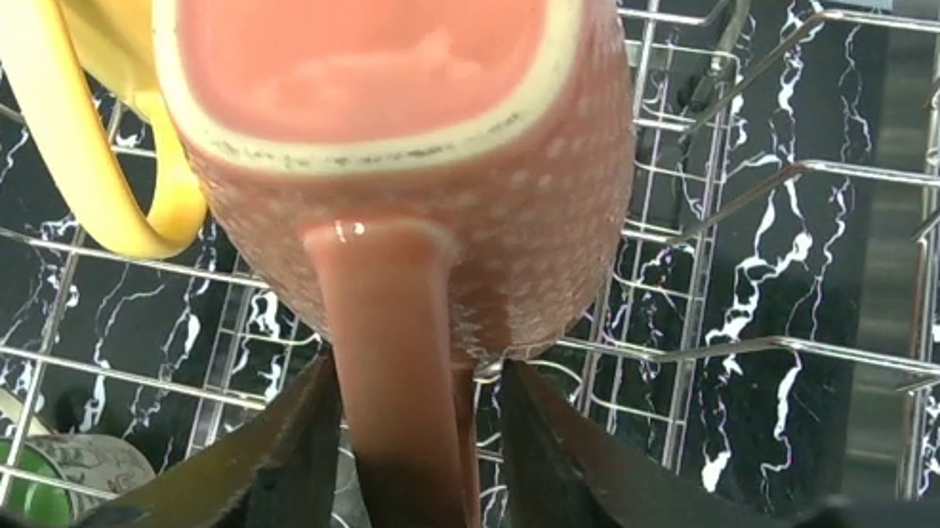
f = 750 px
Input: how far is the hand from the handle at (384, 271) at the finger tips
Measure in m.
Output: Approx. 0.068 m
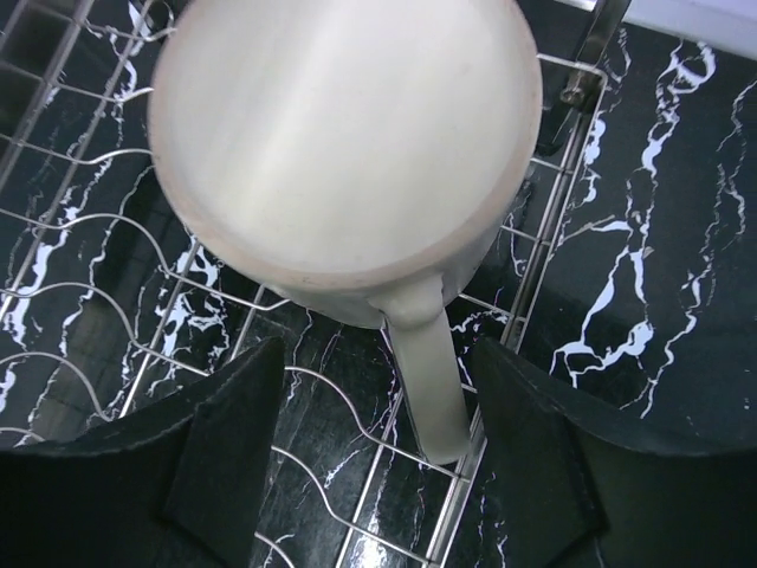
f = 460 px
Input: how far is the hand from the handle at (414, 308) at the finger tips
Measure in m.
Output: Approx. 0.041 m
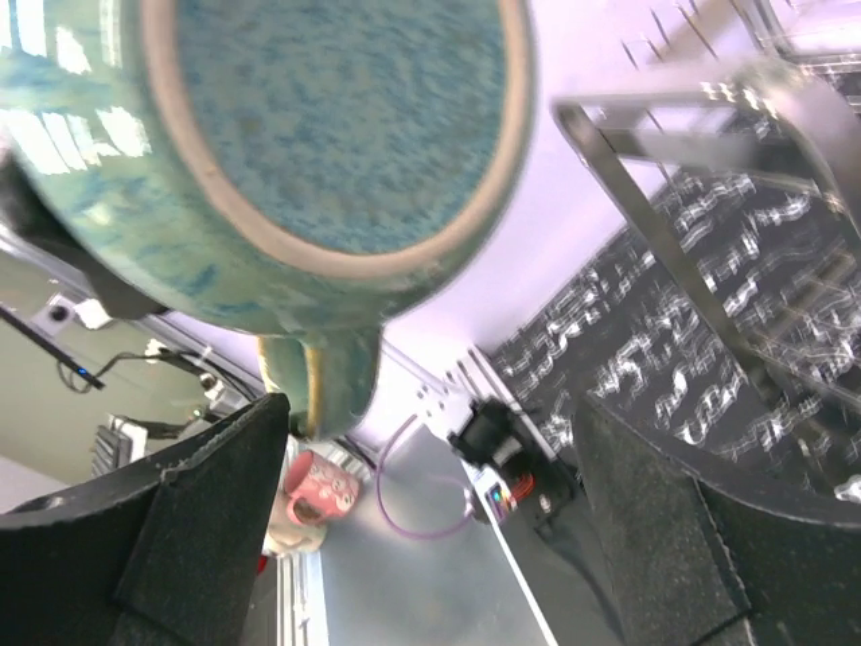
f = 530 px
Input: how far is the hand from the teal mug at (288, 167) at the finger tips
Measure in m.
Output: Approx. 0.081 m
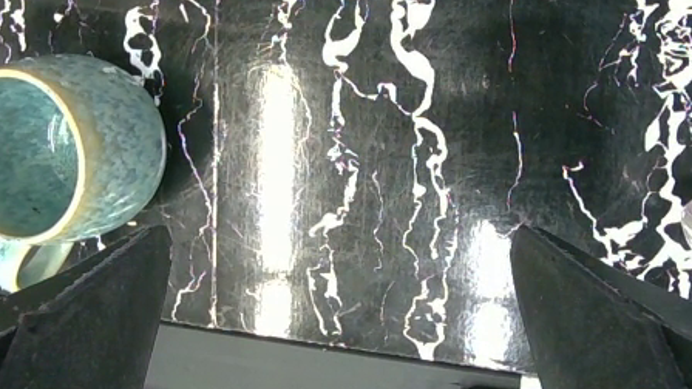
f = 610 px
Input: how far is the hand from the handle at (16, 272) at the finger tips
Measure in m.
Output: Approx. 0.269 m
